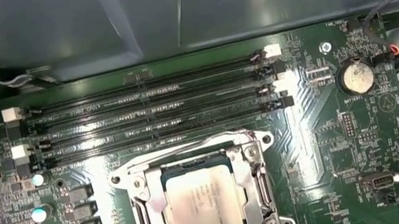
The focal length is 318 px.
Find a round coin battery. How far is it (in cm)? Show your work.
Pixel: (355, 78)
Edge pixels: (335, 76), (374, 76)
Size in pixels = 374 − 335 = 39 px
Real size ≈ 2.4 cm
Distance = focal length × real size ÷ size in pixels = 318 × 2.4 ÷ 39 = 19.6 cm
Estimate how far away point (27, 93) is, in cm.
18.7
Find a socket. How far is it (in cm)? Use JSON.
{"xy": [204, 204], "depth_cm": 18.9}
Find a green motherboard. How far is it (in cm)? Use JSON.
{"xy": [340, 173], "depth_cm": 20.6}
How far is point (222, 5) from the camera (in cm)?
13.8
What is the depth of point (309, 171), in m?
0.204
